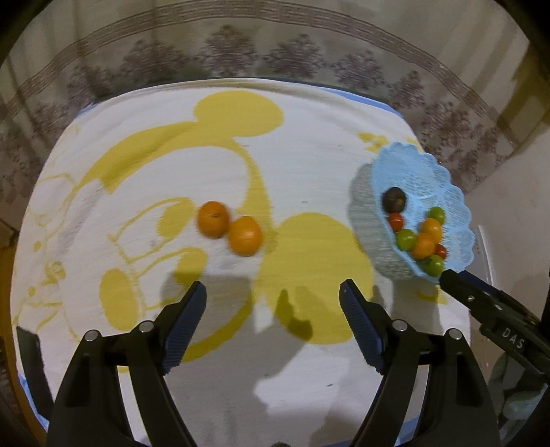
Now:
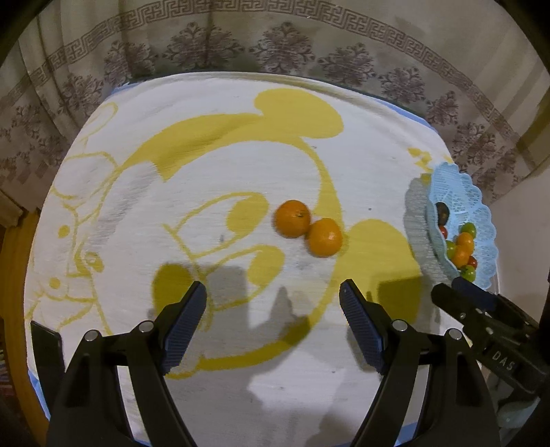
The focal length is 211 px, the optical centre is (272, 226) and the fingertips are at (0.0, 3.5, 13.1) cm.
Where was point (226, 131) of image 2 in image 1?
[163, 141]
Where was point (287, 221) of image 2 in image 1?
[205, 222]
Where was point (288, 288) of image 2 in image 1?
[213, 288]
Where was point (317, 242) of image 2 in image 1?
[235, 241]
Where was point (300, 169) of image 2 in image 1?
[229, 169]
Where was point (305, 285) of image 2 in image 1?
[230, 285]
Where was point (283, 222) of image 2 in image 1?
[203, 223]
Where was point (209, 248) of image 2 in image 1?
[142, 253]
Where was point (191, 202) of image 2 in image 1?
[129, 212]
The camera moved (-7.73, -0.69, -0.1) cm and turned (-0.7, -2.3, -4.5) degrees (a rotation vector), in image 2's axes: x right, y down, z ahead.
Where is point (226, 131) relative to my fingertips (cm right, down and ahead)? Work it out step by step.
In image 1: (163, 141)
Lens distortion: too large to triangulate
Depth by eye ≈ 27.4 cm
Right of the camera ≈ -6.6 cm
Down from the camera ≈ -13.6 cm
From the fingertips = (right, down, depth) - fingertips = (-6.6, -13.6, 27.4) - (0.0, 3.5, 13.1) = (-6.6, -17.1, 14.3) cm
Between the fingers? no
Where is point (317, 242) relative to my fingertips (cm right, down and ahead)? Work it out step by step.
In image 1: (235, 241)
Lens distortion: small
Corrected for the turn = (235, 241) rotated by (0.7, 2.3, 4.5) degrees = (243, 236)
Parallax in x = 243 - 317 = -74 px
Pixels from centre = 243 - 272 = -29 px
Depth = (focal length · move right - pixels from centre · move ahead) / parallax = (211 · (-7.73) - (-29) · (-0.1)) / (-74) = (-1631.03 - 2.9) / (-74) = -1633.93 / (-74) = 22.1 cm
Right of the camera = (x - centre x) · depth / focal length = (317 - 272) · 22.1 / 211 = 4.7 cm
Down from the camera = (y - centre y) · depth / focal length = (242 - 226) · 22.1 / 211 = 1.7 cm
From the fingertips = (right, down, depth) - fingertips = (4.7, 1.7, 22.1) - (0.0, 3.5, 13.1) = (4.7, -1.8, 9.0) cm
Between the fingers? no
